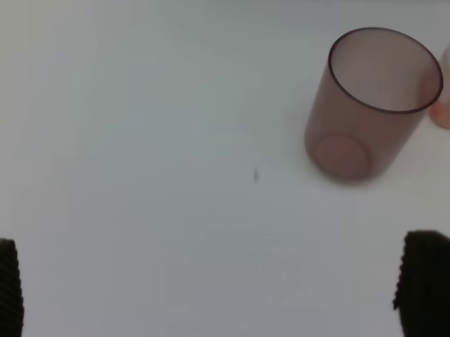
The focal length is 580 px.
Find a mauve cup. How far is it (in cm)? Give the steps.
Location: (382, 80)
Opposite edges: (351, 179), (398, 32)
Apparent size = √((398 - 351)² + (179 - 32)²) = 154 px
Actual size ≈ 11.0 cm
Depth = focal length × actual size / apparent size = 580 × 11.0 / 154 = 41.4 cm
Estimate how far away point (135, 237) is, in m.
0.401
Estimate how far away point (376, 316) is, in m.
0.375
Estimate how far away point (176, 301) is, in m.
0.375
